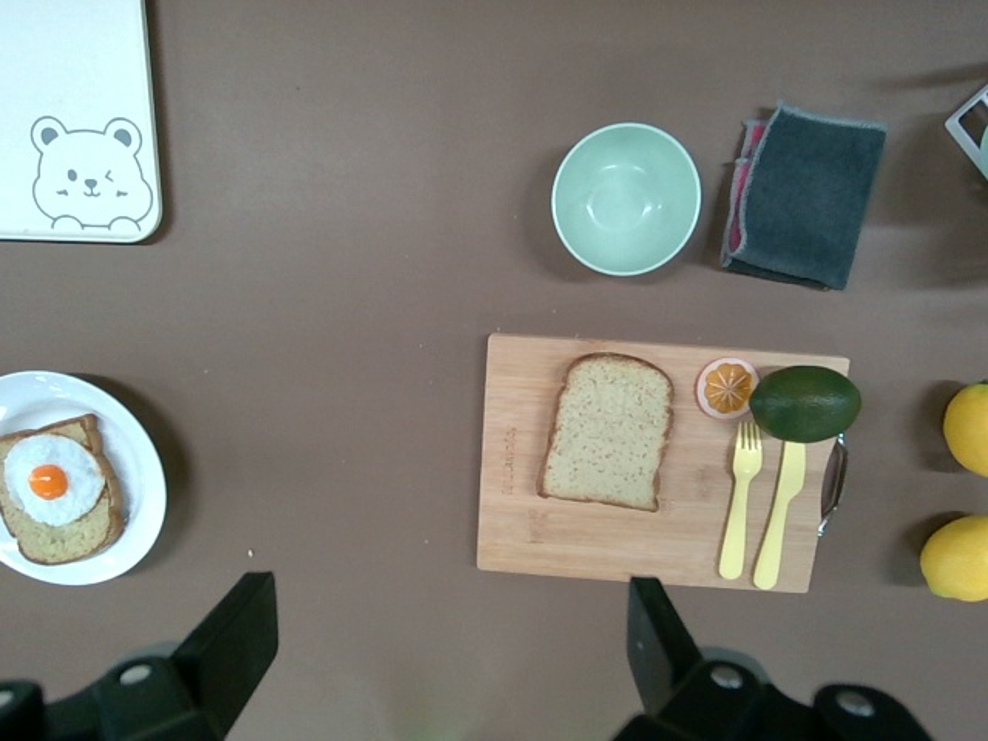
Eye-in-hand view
Question: Could you tell me the width of the bread at (612, 425), in centimetres? Number only.
Answer: 10.6

Question: How wide must the gripper open to fit around the egg slice, in centimetres? Number only.
Answer: 9.5

Question: How far is the wooden cutting board at (530, 533) away from the bread at (612, 425), in centimetres? Number only.
Answer: 14.1

